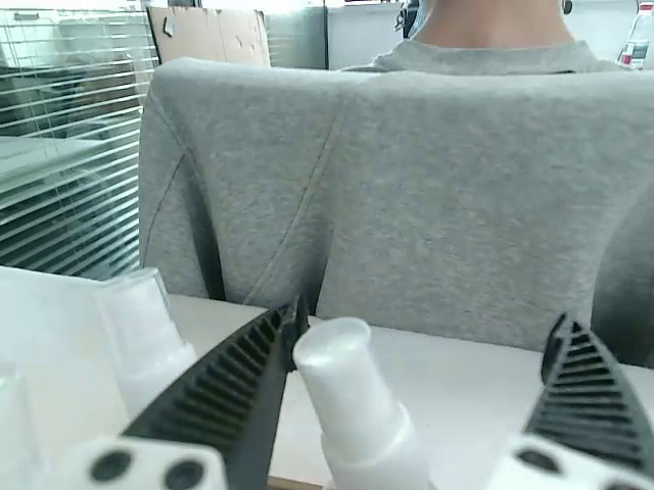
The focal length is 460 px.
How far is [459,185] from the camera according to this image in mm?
270

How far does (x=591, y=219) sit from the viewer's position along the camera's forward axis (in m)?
0.257

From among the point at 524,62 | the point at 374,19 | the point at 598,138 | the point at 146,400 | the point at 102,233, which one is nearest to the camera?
the point at 146,400

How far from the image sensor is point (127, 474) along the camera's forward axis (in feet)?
0.226

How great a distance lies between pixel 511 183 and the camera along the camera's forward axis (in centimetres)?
26.0

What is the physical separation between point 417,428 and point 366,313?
99mm

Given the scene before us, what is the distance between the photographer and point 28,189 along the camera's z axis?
0.815 m

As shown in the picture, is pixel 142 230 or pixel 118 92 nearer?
pixel 142 230

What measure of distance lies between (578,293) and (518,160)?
0.095m

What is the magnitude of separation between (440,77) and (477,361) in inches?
7.43

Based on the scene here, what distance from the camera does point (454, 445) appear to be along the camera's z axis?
25.9 centimetres

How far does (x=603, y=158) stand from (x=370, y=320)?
18.8 cm

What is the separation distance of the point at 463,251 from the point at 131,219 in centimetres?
91.3

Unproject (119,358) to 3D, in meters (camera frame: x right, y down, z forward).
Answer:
(-0.057, 0.029, 0.120)

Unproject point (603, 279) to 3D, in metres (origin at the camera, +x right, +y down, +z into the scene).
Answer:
(0.163, 0.021, 0.283)

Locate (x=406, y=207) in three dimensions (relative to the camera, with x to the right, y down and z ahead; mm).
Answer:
(43, -24, 289)

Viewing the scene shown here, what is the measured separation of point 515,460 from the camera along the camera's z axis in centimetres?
7.3

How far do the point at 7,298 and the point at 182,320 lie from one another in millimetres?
168

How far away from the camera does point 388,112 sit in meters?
0.265

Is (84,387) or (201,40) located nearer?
(84,387)

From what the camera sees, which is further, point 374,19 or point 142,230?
point 374,19

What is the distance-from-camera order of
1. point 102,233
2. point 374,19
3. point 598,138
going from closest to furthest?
point 598,138, point 102,233, point 374,19

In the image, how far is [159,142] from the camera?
1.207ft
